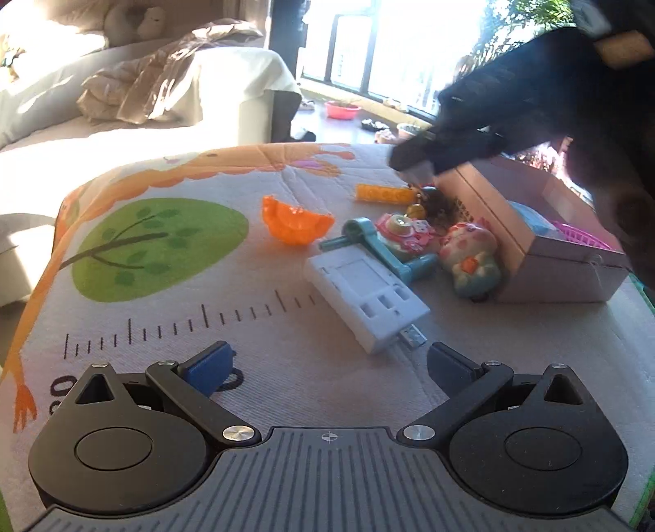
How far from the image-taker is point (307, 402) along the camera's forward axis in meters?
0.150

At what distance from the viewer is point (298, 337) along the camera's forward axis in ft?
0.595

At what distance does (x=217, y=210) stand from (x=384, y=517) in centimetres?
27.6

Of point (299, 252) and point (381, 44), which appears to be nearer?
point (299, 252)

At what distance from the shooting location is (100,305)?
169 millimetres

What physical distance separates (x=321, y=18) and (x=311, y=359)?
13.566 feet

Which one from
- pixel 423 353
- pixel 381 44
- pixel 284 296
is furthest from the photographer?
pixel 381 44

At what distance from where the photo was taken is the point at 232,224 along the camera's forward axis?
10.16 inches

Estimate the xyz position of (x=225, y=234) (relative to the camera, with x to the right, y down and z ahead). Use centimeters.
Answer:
(-8.5, -2.9, 24.6)

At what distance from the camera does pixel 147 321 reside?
16.9 centimetres

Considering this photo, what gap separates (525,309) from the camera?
8.80 inches

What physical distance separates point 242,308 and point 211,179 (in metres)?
0.189

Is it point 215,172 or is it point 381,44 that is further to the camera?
point 381,44

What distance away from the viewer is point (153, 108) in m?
0.636

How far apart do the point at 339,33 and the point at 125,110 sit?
3.220 metres

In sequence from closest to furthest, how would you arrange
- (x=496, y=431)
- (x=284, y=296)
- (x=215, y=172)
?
(x=496, y=431) < (x=284, y=296) < (x=215, y=172)

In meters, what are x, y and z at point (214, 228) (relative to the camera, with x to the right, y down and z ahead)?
(-0.097, -0.035, 0.250)

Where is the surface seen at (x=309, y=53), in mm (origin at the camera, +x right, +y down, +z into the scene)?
(-231, -2839, 3303)

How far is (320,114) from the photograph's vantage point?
2.674 metres

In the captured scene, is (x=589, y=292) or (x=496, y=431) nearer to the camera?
(x=496, y=431)

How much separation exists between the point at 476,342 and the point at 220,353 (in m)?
0.169

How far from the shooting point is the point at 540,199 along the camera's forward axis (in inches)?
14.60

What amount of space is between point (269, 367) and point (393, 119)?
2.856 meters
